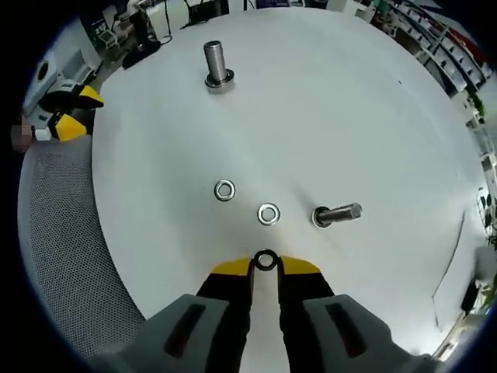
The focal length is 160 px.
The depth at the washer at <266, 206> is 5.7 inches.
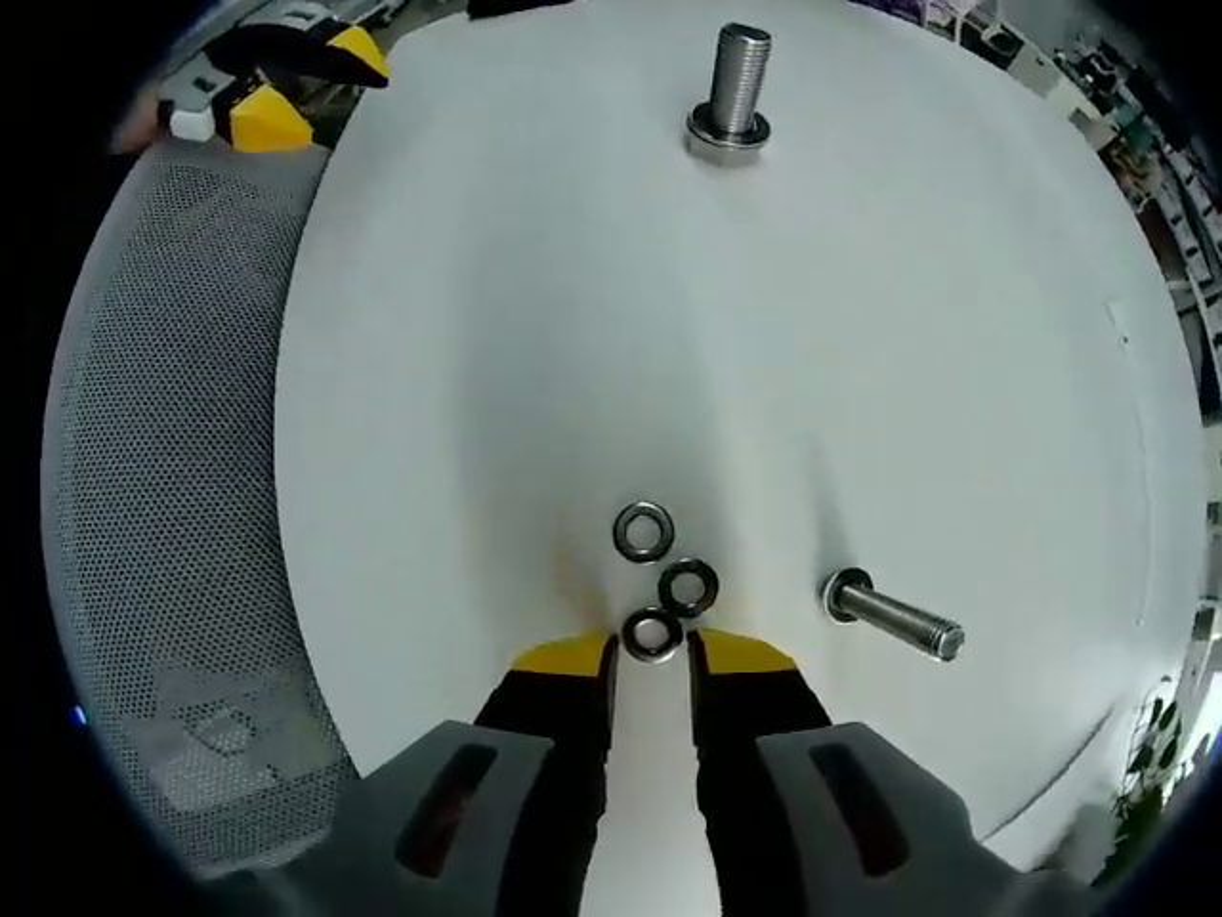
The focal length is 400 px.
The depth at the washer at <684, 610> is 4.9 inches.
